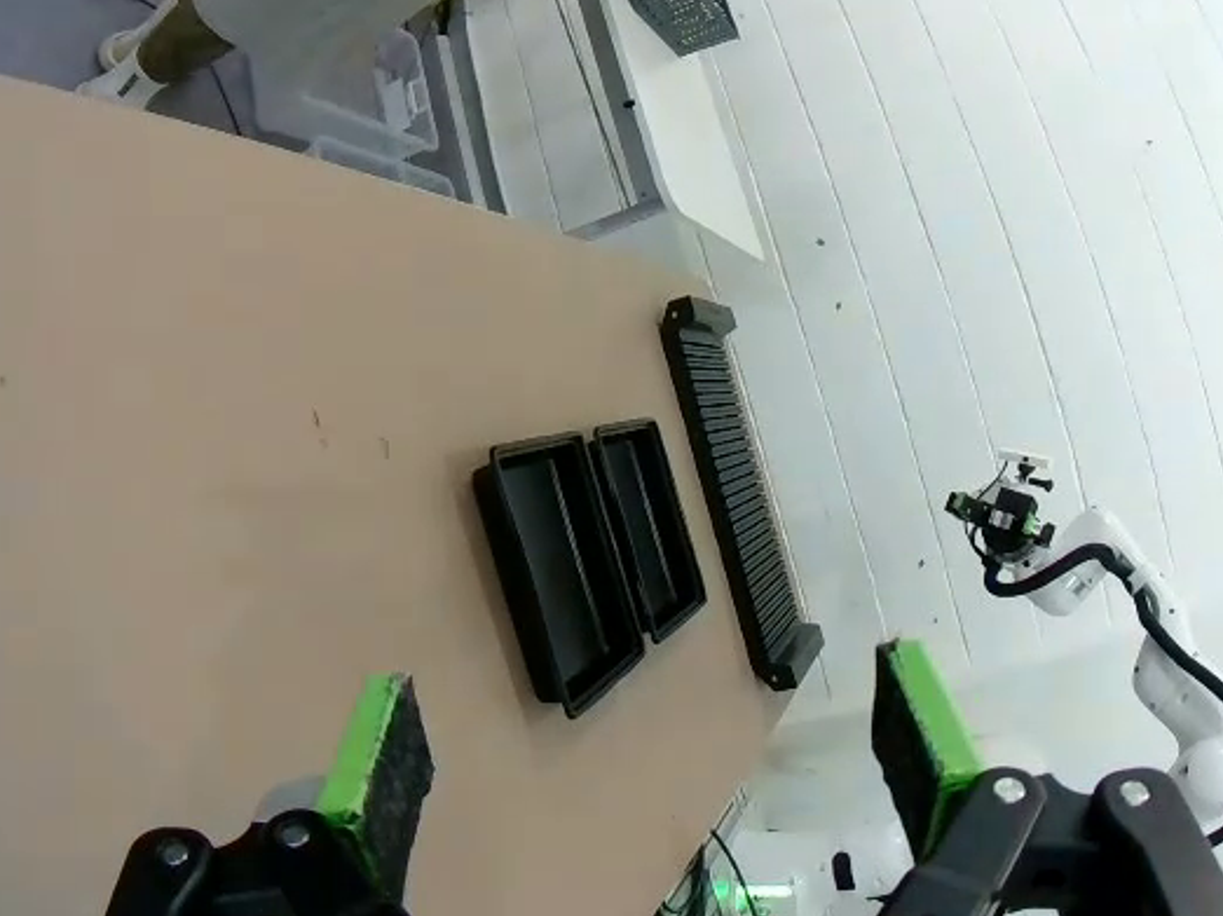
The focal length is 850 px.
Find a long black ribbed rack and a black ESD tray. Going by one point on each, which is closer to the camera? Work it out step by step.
Long black ribbed rack: at (786, 643), depth ≈ 104.0 cm
Black ESD tray: at (537, 486), depth ≈ 63.4 cm
Compare the depths: 63.4 < 104.0
Closer: black ESD tray
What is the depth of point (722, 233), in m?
1.414
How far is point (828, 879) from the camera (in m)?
1.000
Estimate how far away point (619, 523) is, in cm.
68.3
